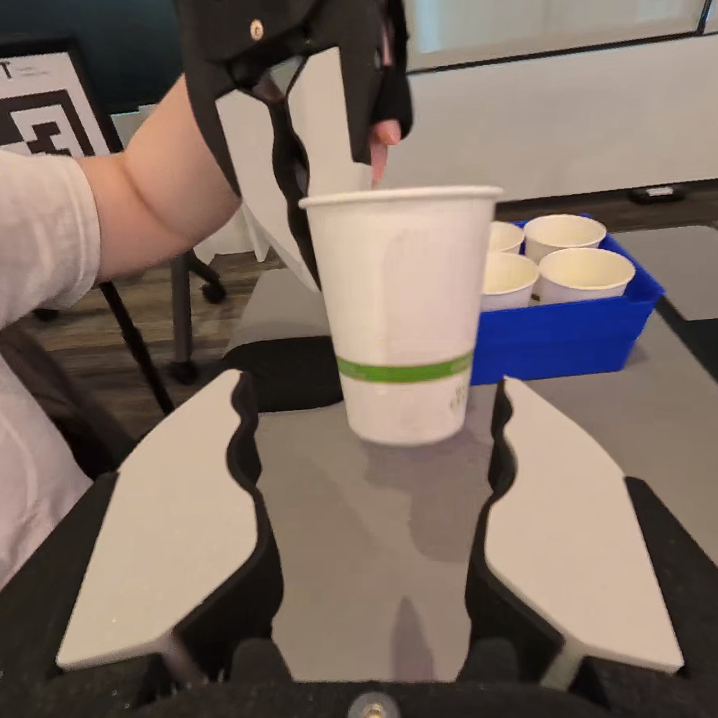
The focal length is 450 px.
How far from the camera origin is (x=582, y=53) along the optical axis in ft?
8.172

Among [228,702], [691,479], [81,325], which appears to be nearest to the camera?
[228,702]

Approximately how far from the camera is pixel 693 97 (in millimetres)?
2551

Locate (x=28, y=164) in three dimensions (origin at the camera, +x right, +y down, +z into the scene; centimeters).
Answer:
(-27.1, -15.5, 40.4)

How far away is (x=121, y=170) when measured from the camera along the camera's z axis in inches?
17.22

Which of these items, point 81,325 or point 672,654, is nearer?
point 672,654

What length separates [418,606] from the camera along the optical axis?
0.311m

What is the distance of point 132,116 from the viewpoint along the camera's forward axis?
2.512 meters

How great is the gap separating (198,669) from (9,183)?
45.2 centimetres

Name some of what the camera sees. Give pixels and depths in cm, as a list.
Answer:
- cup (401, 317): 18.7 cm

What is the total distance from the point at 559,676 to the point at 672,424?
0.454 metres

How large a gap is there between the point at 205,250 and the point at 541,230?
2.660 m

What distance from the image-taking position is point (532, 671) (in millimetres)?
61

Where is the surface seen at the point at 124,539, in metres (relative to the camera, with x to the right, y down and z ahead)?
(-0.038, 0.030, 0.072)

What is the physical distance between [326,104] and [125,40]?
62.53 inches

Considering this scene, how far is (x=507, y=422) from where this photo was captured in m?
0.103

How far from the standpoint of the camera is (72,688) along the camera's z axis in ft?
0.168

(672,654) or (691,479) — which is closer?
(672,654)
